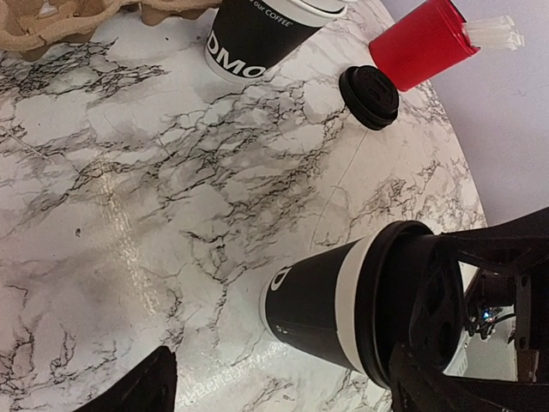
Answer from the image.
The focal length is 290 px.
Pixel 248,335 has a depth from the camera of eight inches.
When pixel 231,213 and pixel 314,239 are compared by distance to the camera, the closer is pixel 231,213.
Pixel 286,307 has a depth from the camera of seven inches.
